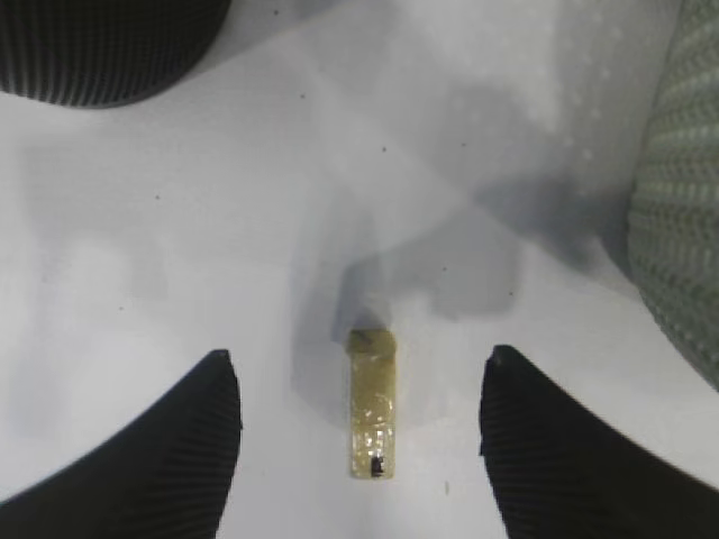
How far left or right should I steer the arm to line up with the eraser? Answer in centimetres. Reply in plain English.
Answer: That's 0.4 centimeters right.
How far vertically does the eraser sit from the gripper's forward line, in the gripper's own frame? Answer in centimetres. Reply in plain English.
Answer: Offset is 1.7 centimeters down.
what is distance of the eraser to the camera
Answer in centimetres. Reply in plain English.
Answer: Approximately 13.5 centimeters.
